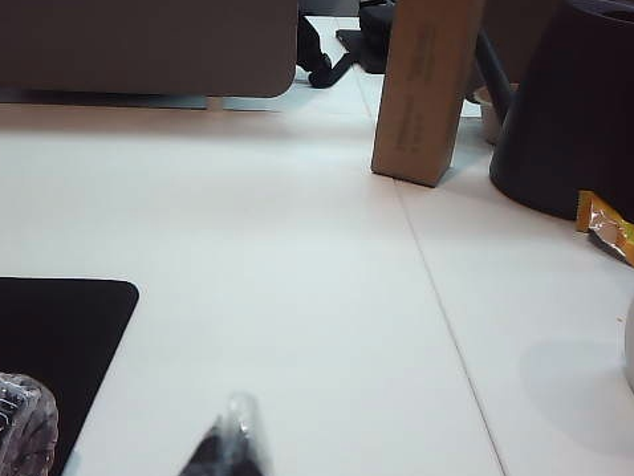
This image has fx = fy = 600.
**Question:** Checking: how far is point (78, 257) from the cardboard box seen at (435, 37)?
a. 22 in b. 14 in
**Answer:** b. 14 in

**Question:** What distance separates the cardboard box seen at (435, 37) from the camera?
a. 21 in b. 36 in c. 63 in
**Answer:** a. 21 in

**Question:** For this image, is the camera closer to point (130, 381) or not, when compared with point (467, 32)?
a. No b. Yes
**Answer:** b. Yes

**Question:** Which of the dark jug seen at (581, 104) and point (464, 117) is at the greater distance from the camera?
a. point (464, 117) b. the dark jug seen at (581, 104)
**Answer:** a. point (464, 117)

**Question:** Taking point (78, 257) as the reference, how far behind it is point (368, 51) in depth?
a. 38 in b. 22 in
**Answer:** b. 22 in

